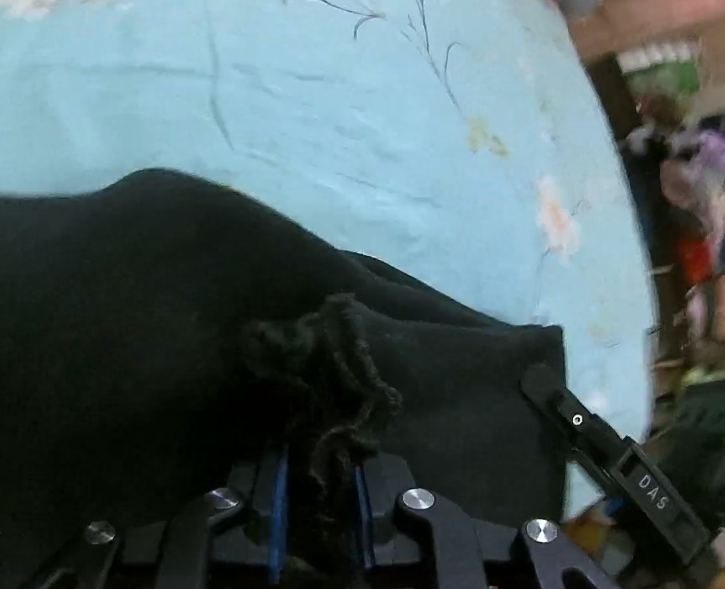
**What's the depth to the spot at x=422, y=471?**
16cm

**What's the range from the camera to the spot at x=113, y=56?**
11cm

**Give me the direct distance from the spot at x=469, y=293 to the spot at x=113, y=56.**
21cm

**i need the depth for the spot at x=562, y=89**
51cm

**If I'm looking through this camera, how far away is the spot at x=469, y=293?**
23cm

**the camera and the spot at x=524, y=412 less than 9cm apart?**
nope

